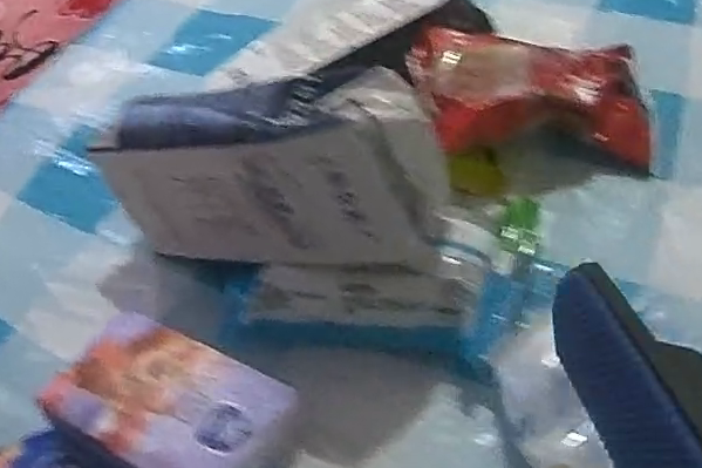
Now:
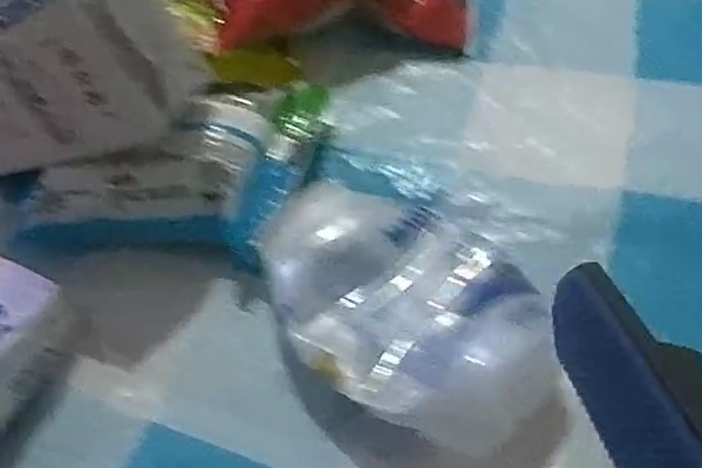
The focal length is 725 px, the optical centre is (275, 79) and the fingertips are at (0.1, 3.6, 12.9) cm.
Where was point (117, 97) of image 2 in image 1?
[378, 218]
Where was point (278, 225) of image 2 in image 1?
[511, 343]
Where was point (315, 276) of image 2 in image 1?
[553, 395]
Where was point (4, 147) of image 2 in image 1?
[219, 237]
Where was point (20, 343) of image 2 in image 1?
[260, 448]
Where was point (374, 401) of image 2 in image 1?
out of view
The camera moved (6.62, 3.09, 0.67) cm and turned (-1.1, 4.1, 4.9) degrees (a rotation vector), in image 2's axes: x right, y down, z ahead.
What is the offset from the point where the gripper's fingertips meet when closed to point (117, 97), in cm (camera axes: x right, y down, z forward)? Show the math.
In image 1: (378, 218)
Lens distortion: small
Without the rotation = (378, 218) rotated by (1.1, -4.1, -4.9) degrees = (336, 196)
Shift in x = 336 - 117 = 219 px
Pixels from centre = 336 - 275 = 61 px
Depth = (focal length * move right - pixels from centre * move ahead) / shift = (725 * 6.62 - 61 * 0.67) / 219 = (4799.5 - 40.87) / 219 = 4758.63 / 219 = 21.7 cm
Right of the camera = (x - centre x) * depth / focal length = (117 - 275) * 21.7 / 725 = -4.7 cm
Down from the camera = (y - centre y) * depth / focal length = (97 - 79) * 21.7 / 725 = 0.5 cm
Offset = (right, down, depth) - fingertips = (-4.7, 0.5, 21.7) - (0.1, 3.6, 12.9) = (-4.8, -3.1, 8.8) cm
Would closing now pinch that exact spot? no
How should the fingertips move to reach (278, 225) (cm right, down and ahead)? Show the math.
In image 1: (511, 343)
Lens distortion: too large to triangulate
Depth ≈ 20.9 cm
Right of the camera = (x - centre x) * depth / focal length = (278 - 275) * 20.9 / 725 = 0.1 cm
Down from the camera = (y - centre y) * depth / focal length = (225 - 79) * 20.9 / 725 = 4.2 cm
Offset = (right, down, depth) - fingertips = (0.1, 4.2, 20.9) - (0.1, 3.6, 12.9) = (0.0, 0.6, 8.0) cm
Would closing now pinch that exact spot? no
